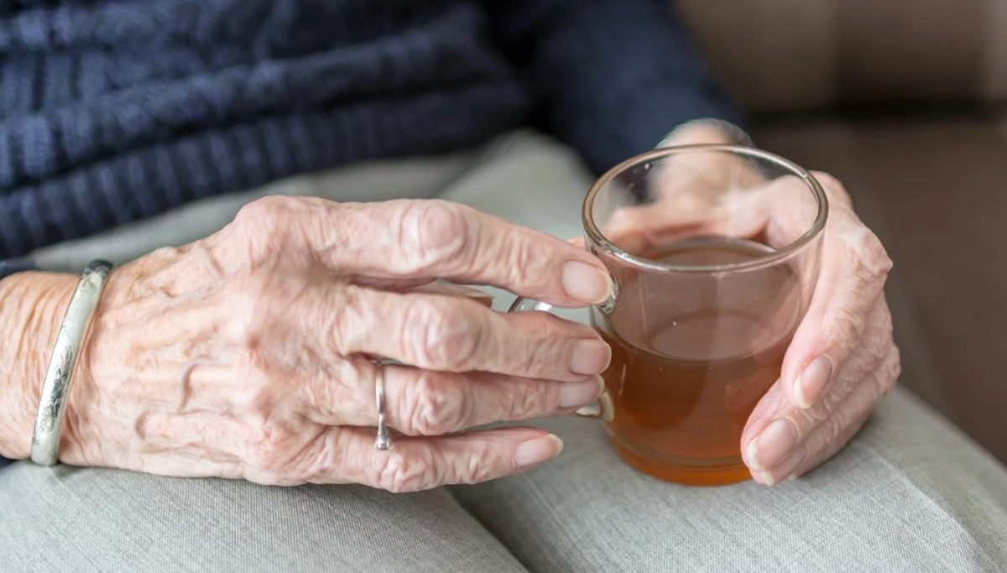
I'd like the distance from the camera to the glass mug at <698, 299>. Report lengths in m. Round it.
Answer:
0.43 meters.
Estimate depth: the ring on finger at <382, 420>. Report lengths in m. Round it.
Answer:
0.42 meters.
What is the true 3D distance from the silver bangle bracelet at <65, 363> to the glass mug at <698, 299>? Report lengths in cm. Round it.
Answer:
20 centimeters.
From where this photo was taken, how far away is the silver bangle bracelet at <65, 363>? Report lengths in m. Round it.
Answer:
0.44 meters.
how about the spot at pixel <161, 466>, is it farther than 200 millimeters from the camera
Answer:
Yes.
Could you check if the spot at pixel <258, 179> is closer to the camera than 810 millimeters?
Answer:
Yes.
